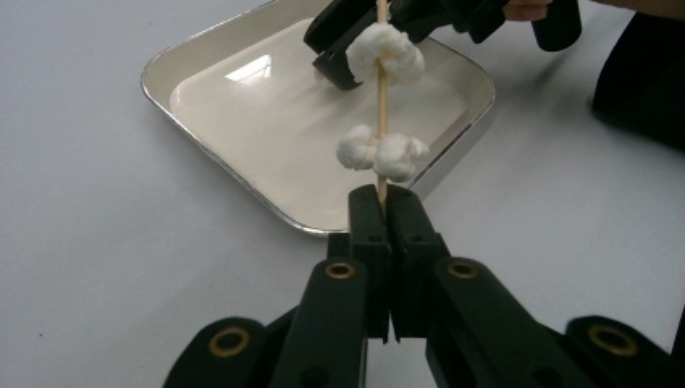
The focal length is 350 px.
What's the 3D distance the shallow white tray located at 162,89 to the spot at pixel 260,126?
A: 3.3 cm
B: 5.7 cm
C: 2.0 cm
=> B
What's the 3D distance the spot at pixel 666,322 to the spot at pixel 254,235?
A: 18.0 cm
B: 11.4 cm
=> A
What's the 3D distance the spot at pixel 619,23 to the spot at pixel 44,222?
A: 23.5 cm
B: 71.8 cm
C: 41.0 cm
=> C
